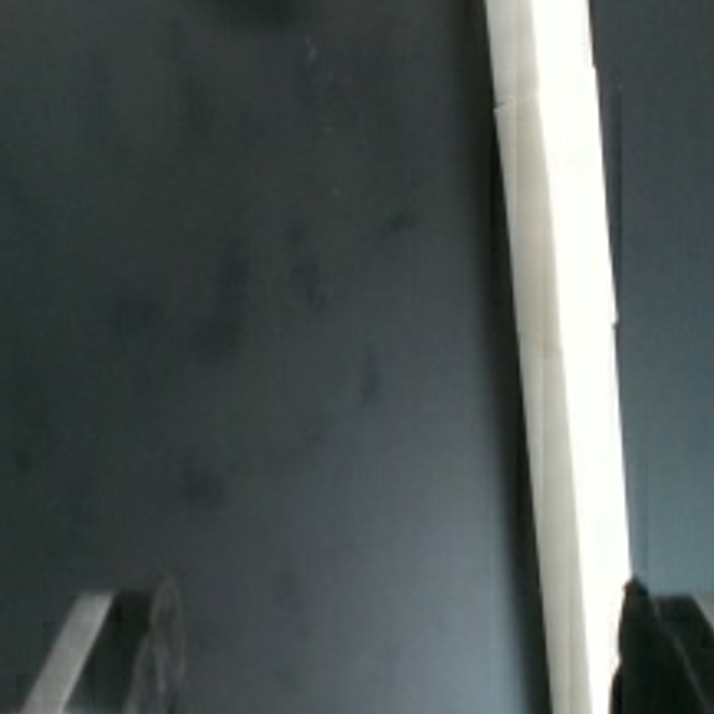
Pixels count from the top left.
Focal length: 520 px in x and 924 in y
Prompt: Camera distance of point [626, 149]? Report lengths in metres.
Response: Somewhere near 0.217 m.

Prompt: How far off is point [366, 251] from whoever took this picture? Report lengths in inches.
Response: Close to 7.6 in.

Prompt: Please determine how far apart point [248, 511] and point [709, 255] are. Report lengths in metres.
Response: Estimated: 0.209 m.

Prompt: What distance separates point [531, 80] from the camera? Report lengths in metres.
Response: It's 0.176 m away.

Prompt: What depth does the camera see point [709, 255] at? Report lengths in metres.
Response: 0.231 m from the camera.

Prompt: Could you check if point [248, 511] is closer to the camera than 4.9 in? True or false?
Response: False

